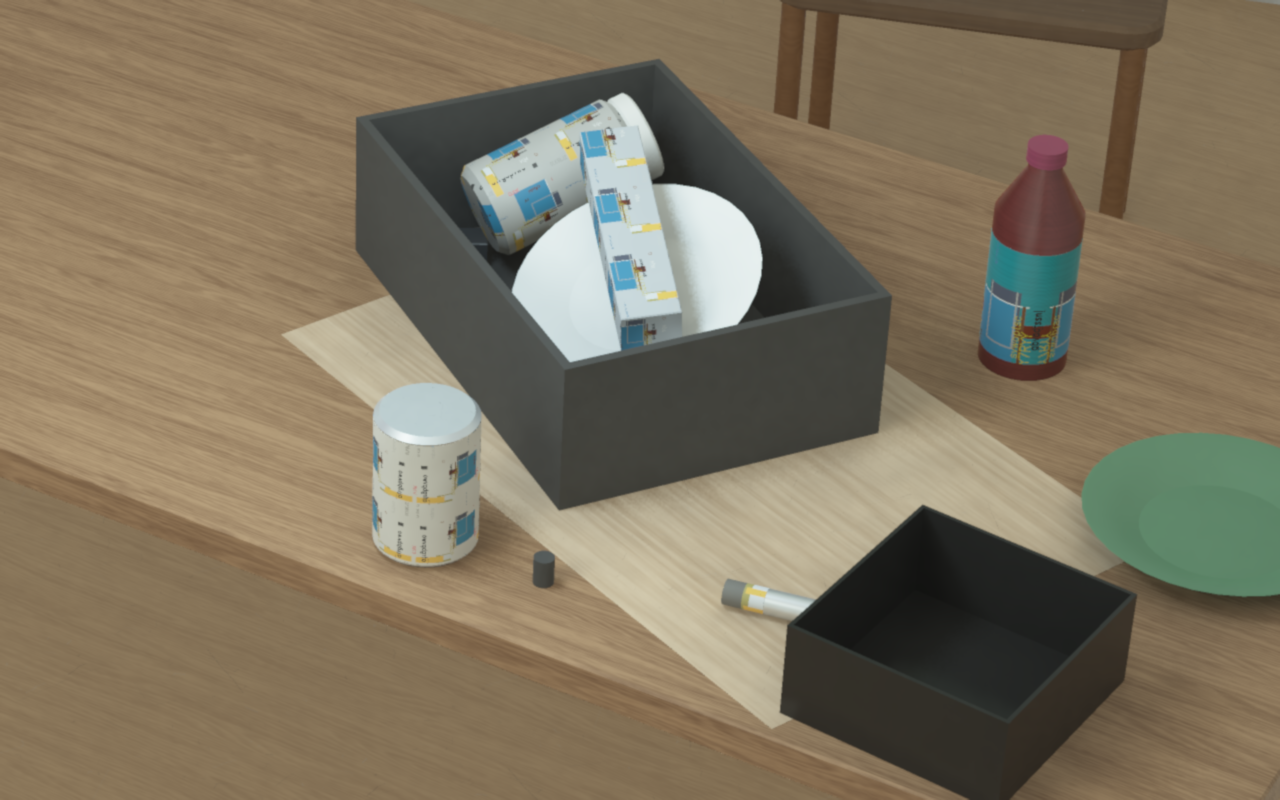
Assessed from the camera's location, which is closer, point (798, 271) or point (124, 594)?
point (798, 271)

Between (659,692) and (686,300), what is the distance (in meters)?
0.37

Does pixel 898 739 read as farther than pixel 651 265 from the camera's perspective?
No

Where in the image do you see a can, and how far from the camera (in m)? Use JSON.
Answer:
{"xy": [426, 474], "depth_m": 2.506}

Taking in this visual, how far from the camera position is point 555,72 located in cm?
315.4

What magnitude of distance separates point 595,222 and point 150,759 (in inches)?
44.41

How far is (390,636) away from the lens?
3.83 meters

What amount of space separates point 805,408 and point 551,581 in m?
0.25

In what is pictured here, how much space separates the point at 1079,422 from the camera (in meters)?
2.74

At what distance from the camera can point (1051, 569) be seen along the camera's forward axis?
97.40 inches

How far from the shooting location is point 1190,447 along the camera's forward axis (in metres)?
2.69

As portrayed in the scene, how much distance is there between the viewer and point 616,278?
267.0cm

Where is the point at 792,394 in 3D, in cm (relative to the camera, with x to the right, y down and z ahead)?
(11.0, -0.4, 265.9)

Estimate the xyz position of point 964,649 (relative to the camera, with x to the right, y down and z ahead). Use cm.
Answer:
(22.0, 16.9, 250.0)

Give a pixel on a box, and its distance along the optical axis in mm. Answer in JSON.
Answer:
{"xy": [630, 237], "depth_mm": 2696}

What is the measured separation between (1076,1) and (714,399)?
1589mm

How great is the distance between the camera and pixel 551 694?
376.2cm

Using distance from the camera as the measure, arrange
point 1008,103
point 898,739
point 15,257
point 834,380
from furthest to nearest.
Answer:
point 1008,103
point 15,257
point 834,380
point 898,739

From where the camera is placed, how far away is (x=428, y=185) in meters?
2.89
